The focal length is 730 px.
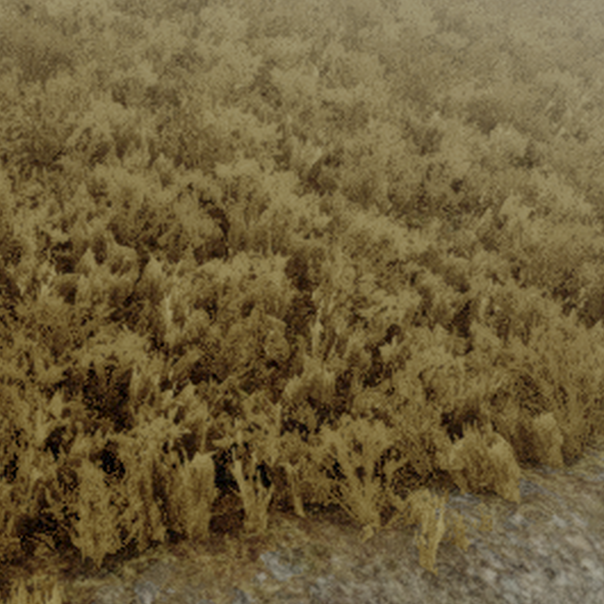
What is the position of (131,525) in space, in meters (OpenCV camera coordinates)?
(-0.78, 0.96, 3.49)

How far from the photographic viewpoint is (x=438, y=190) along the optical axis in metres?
6.25

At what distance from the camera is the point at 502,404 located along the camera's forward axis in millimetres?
4662

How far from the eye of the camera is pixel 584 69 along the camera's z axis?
9.63 meters

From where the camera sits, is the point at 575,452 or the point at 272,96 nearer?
the point at 575,452

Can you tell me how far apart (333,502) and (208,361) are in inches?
42.2

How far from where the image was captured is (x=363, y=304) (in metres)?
5.00

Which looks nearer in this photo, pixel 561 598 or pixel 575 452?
pixel 561 598

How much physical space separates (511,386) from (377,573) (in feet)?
5.19

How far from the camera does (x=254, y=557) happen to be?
11.3 feet

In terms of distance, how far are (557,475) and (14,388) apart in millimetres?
2892

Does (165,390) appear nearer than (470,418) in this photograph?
Yes

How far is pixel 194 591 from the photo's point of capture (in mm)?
3209

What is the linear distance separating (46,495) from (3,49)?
4936 millimetres

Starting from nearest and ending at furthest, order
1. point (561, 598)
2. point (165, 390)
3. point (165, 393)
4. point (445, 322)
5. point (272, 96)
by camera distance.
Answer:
1. point (561, 598)
2. point (165, 393)
3. point (165, 390)
4. point (445, 322)
5. point (272, 96)

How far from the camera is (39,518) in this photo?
3577 mm

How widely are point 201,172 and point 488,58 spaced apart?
16.4ft

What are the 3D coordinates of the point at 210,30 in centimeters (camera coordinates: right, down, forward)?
(-96, -287, 726)

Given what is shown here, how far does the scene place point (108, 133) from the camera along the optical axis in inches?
203

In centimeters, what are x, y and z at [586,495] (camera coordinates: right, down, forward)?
(142, 92, 413)

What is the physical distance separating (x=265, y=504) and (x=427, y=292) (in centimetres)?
235

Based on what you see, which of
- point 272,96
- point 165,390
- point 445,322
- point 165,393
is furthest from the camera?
point 272,96

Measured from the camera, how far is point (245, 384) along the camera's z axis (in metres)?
4.53
